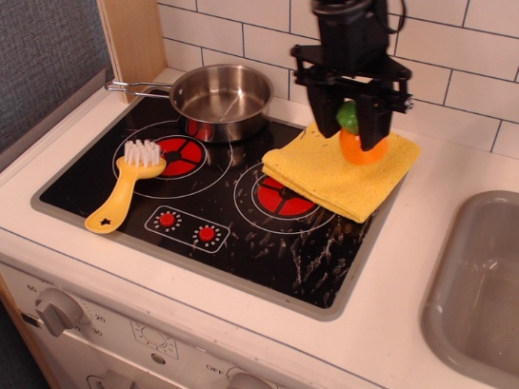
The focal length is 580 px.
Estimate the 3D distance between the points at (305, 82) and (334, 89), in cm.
2.3
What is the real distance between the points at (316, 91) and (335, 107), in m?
0.029
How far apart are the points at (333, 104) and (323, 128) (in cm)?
2.1
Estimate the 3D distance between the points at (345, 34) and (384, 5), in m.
0.041
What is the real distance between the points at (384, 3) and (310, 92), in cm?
8.2
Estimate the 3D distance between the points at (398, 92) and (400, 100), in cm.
0.5
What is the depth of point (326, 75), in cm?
43.8
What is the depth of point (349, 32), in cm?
38.3
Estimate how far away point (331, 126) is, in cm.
45.9
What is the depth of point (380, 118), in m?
0.429
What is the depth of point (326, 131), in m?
0.456
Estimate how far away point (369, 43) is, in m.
0.403
